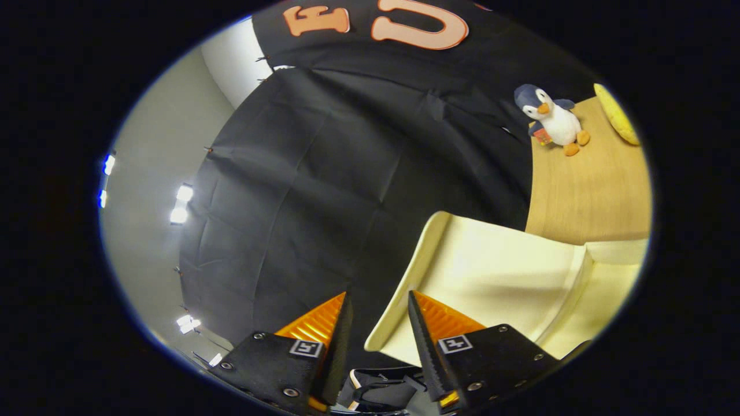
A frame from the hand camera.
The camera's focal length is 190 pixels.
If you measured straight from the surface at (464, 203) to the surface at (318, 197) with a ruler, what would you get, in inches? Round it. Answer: 24 in
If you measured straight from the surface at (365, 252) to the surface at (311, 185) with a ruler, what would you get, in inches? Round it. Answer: 14 in
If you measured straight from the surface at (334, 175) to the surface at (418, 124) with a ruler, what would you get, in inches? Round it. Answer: 18 in
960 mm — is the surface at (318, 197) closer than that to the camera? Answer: Yes
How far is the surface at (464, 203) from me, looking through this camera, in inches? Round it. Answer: 31 in
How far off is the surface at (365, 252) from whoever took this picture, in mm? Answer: 699 mm
